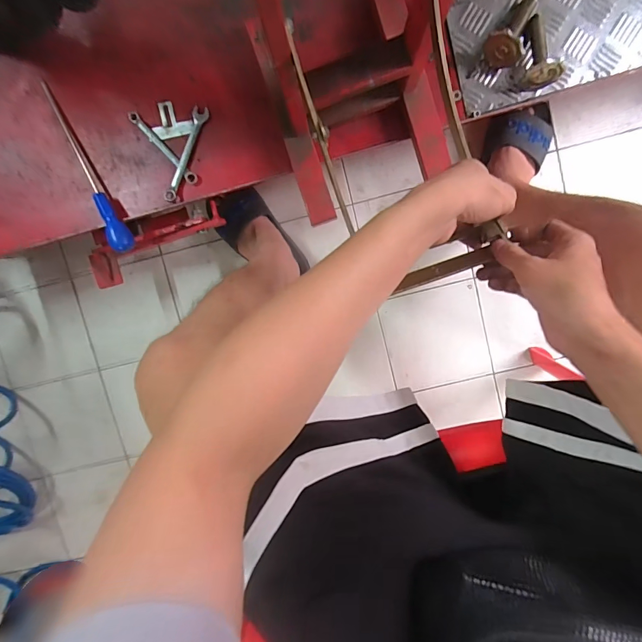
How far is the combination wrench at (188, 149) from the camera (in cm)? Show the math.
Edge pixels: (207, 107), (176, 202)
Physical size across the line of sight: about 15.0 cm
Size in the image = sqrt((207 - 176)^2 + (202 - 107)^2) = 100 px
Focal length: about 390 px
Distance from the camera = focal length * physical size / size in the image = 390 * 15.0 / 100 = 58.5 cm
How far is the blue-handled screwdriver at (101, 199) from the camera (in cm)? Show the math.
Edge pixels: (41, 81), (126, 251)
Physical size across the line of sight: about 28.6 cm
Size in the image = sqrt((126 - 41)^2 + (251 - 81)^2) = 190 px
Distance from the camera = focal length * physical size / size in the image = 390 * 28.6 / 190 = 58.7 cm
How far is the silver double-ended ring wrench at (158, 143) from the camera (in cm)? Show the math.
Edge pixels: (132, 111), (196, 184)
Physical size across the line of sight: about 14.6 cm
Size in the image = sqrt((196 - 132)^2 + (184 - 111)^2) = 97 px
Distance from the camera = focal length * physical size / size in the image = 390 * 14.6 / 97 = 58.7 cm
